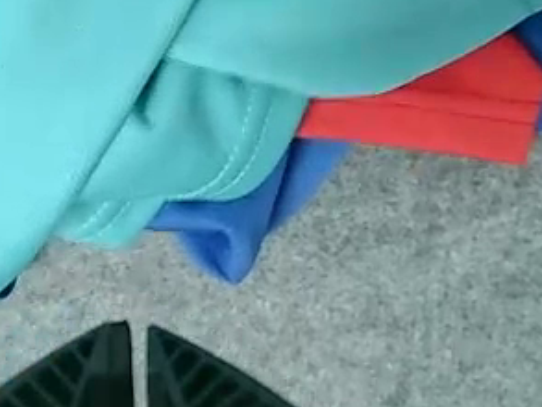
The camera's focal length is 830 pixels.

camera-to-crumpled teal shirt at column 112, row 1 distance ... 7.0 inches
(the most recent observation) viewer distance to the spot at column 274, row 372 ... 10.5 inches
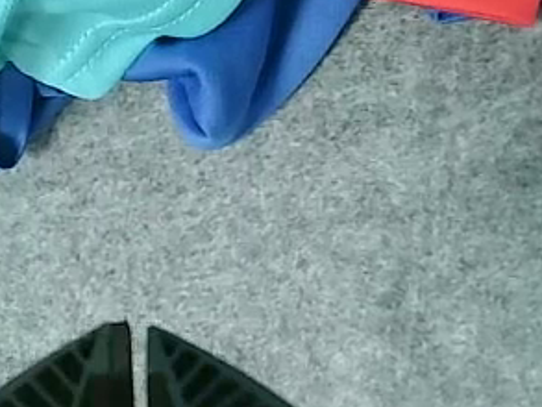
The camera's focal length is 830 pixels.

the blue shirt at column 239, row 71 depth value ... 8.8 inches
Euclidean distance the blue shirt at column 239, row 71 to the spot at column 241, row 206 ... 1.9 inches
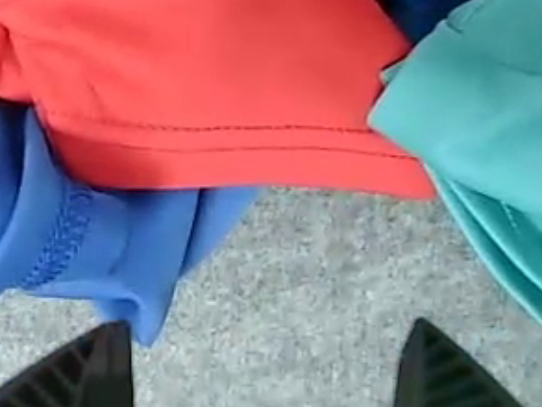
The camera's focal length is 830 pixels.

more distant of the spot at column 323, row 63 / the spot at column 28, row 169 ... The spot at column 323, row 63
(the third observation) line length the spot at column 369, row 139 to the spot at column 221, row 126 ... 1.6 inches
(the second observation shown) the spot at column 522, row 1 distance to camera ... 8.7 inches
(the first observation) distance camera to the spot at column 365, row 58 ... 8.1 inches
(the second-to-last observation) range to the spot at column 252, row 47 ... 8.8 inches
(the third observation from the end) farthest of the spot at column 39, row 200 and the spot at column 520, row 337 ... The spot at column 520, row 337
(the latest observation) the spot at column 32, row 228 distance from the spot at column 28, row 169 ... 0.6 inches
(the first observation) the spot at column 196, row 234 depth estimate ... 9.2 inches
